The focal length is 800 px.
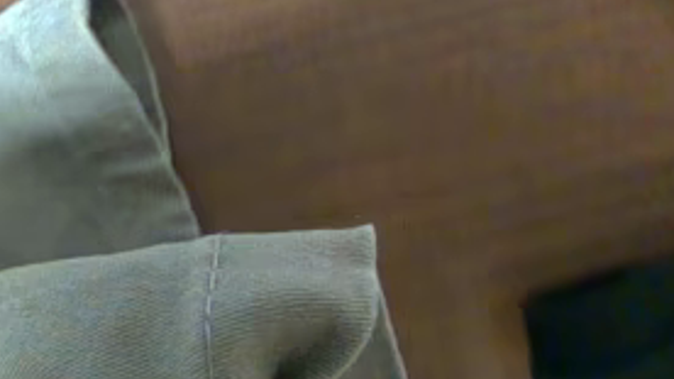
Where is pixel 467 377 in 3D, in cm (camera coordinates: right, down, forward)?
(2.7, 4.1, 18.2)

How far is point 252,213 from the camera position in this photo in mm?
186

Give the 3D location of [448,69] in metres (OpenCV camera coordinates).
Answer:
(0.025, -0.028, 0.193)

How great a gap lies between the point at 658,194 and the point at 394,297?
6.1cm

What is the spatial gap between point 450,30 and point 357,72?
23 mm

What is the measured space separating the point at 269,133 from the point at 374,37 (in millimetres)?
34

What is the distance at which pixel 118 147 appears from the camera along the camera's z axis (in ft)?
0.609

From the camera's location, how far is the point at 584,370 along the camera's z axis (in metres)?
0.169

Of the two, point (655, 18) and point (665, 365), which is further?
point (655, 18)

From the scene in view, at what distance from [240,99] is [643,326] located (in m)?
0.097

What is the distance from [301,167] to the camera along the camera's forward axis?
7.41 inches

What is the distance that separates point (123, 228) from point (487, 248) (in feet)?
0.272

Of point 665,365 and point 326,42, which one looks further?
point 326,42

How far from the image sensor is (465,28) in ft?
0.640

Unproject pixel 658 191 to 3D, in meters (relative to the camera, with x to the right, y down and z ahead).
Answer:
(0.068, 0.001, 0.191)

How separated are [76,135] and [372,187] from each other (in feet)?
0.235

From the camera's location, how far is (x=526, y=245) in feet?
0.615

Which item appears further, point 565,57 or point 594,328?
point 565,57

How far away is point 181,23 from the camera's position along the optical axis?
0.193 meters

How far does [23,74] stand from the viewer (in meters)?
0.188

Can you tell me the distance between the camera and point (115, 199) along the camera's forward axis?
0.184 m
